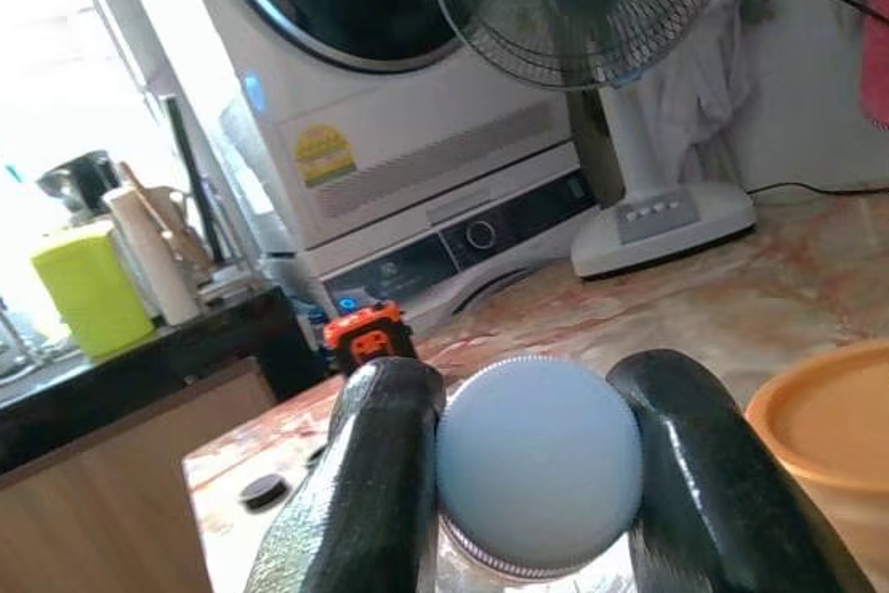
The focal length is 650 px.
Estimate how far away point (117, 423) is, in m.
1.05
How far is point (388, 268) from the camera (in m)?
1.10
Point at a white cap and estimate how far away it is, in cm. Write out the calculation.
Position in the image: (539, 441)
Opposite edges: (539, 358), (539, 568)
Size in pixels = 568 - 358 = 210 px
Real size ≈ 2.8 cm
Distance = focal length × real size / size in pixels = 650 × 2.8 / 210 = 8.7 cm
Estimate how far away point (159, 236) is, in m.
1.09
